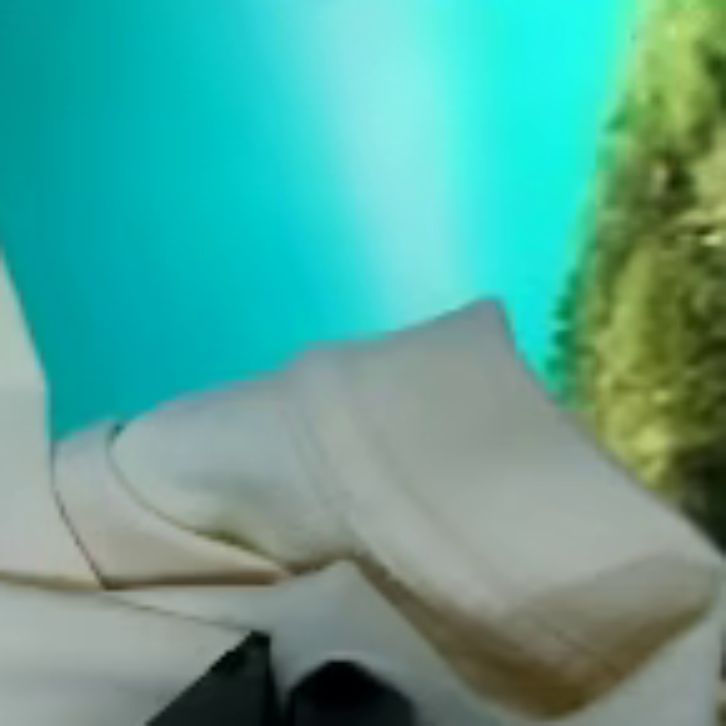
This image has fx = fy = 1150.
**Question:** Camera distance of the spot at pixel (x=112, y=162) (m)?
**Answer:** 0.207

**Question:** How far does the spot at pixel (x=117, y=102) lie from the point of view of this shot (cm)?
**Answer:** 20.4

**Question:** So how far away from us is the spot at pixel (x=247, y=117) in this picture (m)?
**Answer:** 0.196

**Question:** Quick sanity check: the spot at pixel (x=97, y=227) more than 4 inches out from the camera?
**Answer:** Yes.

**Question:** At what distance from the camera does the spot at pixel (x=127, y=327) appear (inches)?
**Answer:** 8.4

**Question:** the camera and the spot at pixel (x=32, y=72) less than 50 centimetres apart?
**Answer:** Yes.

